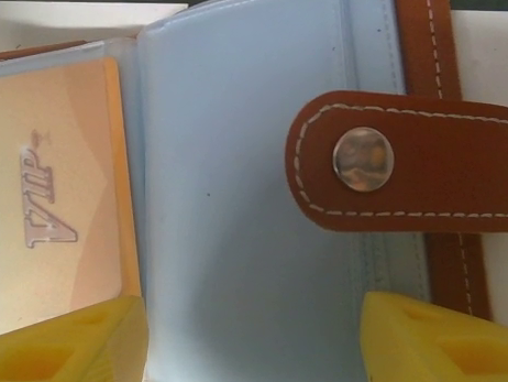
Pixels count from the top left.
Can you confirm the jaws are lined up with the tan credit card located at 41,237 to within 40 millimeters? No
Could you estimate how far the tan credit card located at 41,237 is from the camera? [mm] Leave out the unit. 120
